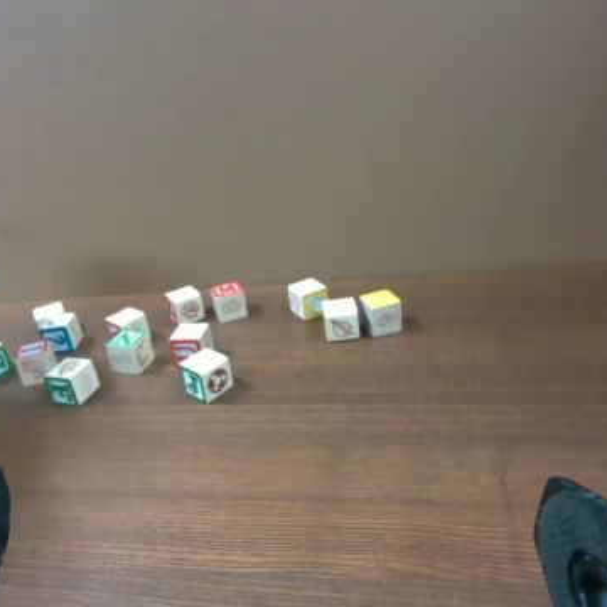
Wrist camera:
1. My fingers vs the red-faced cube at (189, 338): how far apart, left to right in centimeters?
It comes to 7.7 cm to the left.
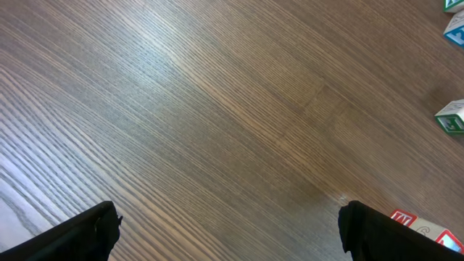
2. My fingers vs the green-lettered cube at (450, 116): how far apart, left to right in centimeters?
It comes to 25.3 cm to the right.
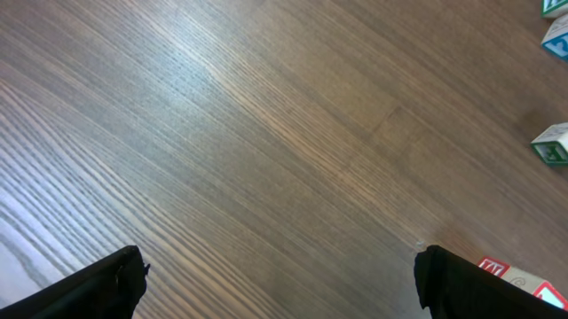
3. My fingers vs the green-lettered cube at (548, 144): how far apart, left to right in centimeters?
It comes to 25.5 cm to the right.
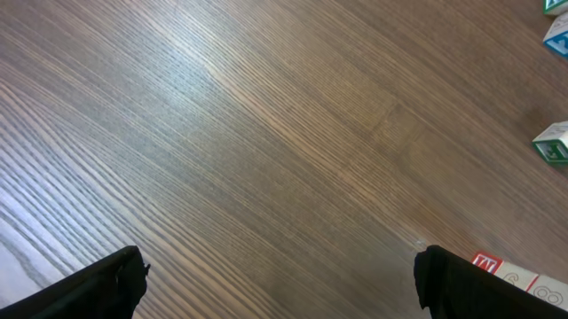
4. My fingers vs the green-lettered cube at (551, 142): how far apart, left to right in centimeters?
It comes to 25.2 cm to the right.
